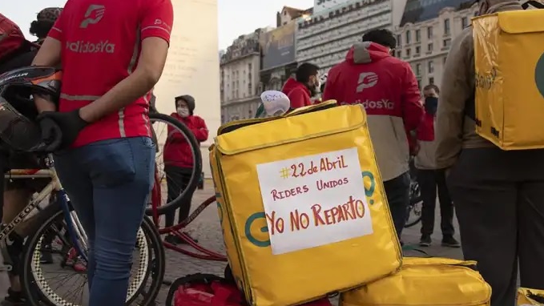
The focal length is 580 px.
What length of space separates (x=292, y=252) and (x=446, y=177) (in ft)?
4.02

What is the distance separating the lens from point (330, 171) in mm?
2031

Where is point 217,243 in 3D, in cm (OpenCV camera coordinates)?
(-61, 101, 652)

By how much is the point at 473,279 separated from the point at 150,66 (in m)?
1.39

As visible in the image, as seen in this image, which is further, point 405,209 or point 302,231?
point 405,209

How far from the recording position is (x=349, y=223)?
6.59ft

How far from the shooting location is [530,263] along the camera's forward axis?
8.43 feet

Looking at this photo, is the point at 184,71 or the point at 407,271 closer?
the point at 407,271

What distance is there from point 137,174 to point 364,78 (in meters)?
2.41

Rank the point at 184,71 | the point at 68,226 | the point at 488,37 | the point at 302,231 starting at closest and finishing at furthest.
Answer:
the point at 302,231 < the point at 488,37 < the point at 68,226 < the point at 184,71

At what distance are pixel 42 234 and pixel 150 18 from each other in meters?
1.66

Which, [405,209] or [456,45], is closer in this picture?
[456,45]

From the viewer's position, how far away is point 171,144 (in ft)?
17.3

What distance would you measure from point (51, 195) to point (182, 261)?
2.07 meters

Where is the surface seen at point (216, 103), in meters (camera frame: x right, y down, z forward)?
(-1.79, -1.60, 18.67)

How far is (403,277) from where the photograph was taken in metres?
2.07

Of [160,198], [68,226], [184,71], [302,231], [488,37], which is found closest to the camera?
[302,231]

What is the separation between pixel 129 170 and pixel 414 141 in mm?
3290

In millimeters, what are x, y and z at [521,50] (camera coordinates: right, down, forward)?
(969, -400, 2232)

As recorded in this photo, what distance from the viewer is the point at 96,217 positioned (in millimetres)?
2191

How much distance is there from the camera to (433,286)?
6.71 feet

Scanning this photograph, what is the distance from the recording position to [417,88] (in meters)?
4.23

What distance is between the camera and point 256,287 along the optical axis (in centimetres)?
194
